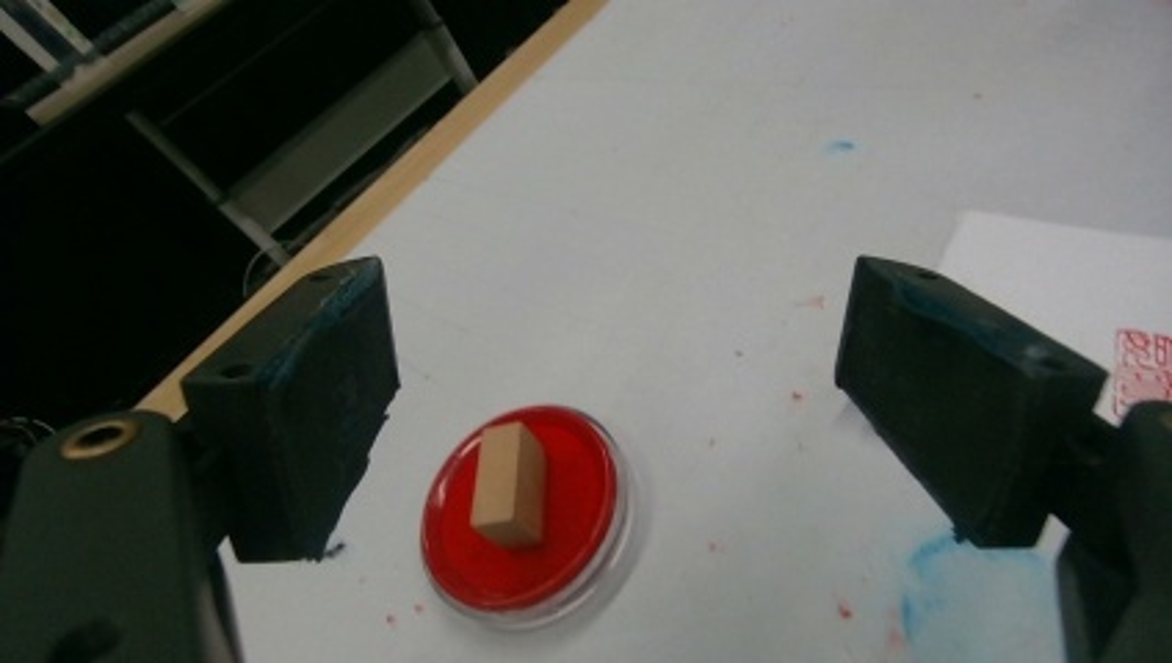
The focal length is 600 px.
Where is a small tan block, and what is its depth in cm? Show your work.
Location: (509, 465)
Opposite edges: (507, 424), (507, 545)
Span in the image = 545 - 424 = 121 px
Real span ≈ 3.9 cm
Distance from the camera = focal length · real span / span in the image = 600 · 3.9 / 121 = 19.3 cm
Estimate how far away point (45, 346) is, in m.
1.37
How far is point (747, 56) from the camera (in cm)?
36.3
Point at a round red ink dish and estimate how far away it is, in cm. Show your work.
Location: (515, 587)
Opposite edges: (446, 600), (610, 436)
Span in the image = √((610 - 446)² + (600 - 436)²) = 232 px
Real span ≈ 7.7 cm
Distance from the camera = focal length · real span / span in the image = 600 · 7.7 / 232 = 19.9 cm
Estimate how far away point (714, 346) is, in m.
0.24
